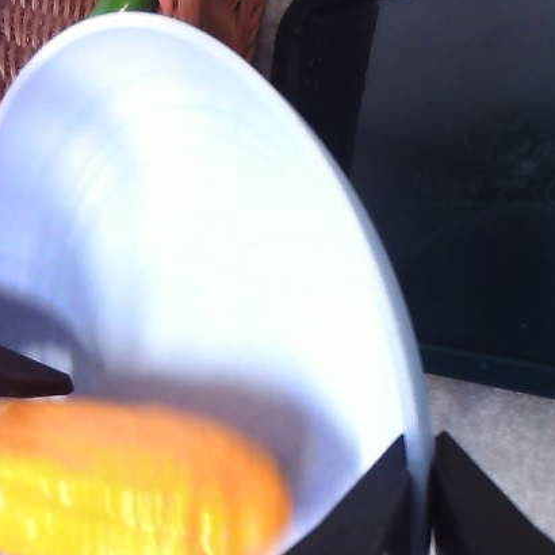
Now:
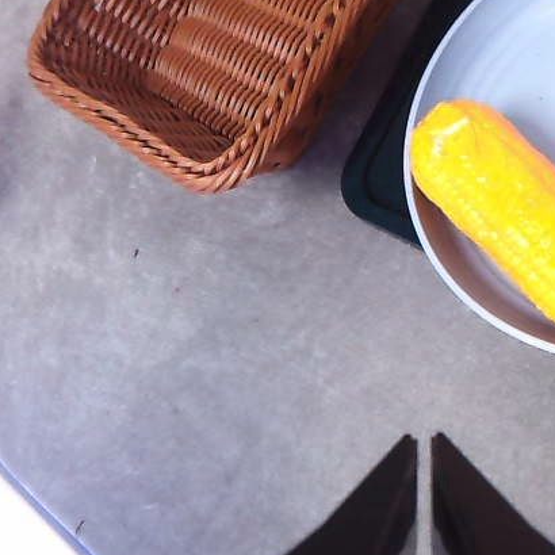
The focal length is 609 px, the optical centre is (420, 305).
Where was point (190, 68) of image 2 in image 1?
hidden
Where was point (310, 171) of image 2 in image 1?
hidden
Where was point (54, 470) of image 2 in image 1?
out of view
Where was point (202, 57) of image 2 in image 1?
hidden
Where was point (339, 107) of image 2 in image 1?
hidden
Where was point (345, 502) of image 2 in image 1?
on the gripper
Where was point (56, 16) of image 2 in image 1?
out of view
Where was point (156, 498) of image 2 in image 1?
out of view
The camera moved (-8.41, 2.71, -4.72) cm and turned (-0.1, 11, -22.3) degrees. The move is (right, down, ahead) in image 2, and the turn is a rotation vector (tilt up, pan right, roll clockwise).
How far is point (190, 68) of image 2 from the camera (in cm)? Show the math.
Match in image 1: hidden, so can't triangulate
Depth ≈ 36.3 cm
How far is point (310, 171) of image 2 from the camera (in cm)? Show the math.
Match in image 1: hidden, so can't triangulate
Depth ≈ 33.2 cm
